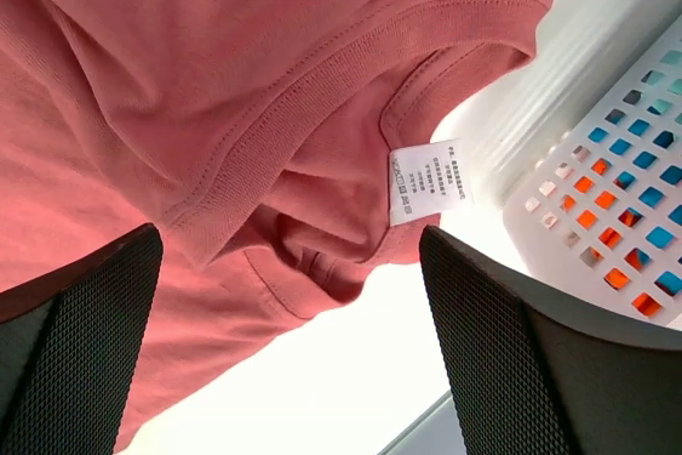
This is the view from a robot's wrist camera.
Query: which way should the salmon t-shirt at (x=204, y=61) move sideways to be horizontally centered in the image? one word please. Answer in JSON.
Result: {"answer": "right"}
Query: For the white tag to reach the salmon t-shirt at (x=204, y=61), which vertical direction in the image does it need to move? Answer in JSON.
Result: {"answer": "up"}
Query: In this image, would the white tag be right or left of the salmon t-shirt at (x=204, y=61)? Answer in JSON.
Result: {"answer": "right"}
Query: Would the fingertips end up short of the white tag if the gripper moved forward exactly 6 cm? Answer in JSON.
Result: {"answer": false}
